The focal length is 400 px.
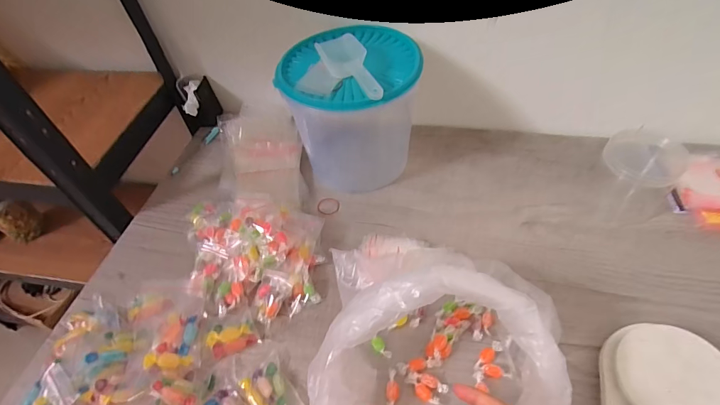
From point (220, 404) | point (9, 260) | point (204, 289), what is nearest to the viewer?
point (220, 404)

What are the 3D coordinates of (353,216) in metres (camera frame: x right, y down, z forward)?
(-0.010, 0.022, 0.636)

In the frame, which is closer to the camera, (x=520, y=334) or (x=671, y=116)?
(x=520, y=334)

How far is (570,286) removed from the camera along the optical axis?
0.51 m

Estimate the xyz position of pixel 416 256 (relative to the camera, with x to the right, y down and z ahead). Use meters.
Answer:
(0.063, 0.060, 0.445)

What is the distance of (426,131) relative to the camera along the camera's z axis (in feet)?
2.48

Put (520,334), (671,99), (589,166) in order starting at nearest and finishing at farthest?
(520,334), (589,166), (671,99)

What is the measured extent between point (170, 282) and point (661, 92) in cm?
105.0

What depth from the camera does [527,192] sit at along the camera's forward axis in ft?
2.06

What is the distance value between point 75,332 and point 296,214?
327 millimetres

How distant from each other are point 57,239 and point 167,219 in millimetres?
598

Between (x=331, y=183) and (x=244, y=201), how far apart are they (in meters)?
0.15

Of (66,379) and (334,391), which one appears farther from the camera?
(66,379)

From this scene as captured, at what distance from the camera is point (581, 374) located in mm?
444

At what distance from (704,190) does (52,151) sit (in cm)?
92.5

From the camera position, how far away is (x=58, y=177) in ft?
1.91

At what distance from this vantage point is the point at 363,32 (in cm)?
64.1

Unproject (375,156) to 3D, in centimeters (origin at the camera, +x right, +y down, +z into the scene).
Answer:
(2.5, -7.6, 65.7)

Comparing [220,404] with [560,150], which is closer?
[220,404]

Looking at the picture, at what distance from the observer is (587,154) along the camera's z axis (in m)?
0.66

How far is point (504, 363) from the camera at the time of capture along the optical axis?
0.46 meters

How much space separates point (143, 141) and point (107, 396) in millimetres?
445

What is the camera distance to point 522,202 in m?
0.62
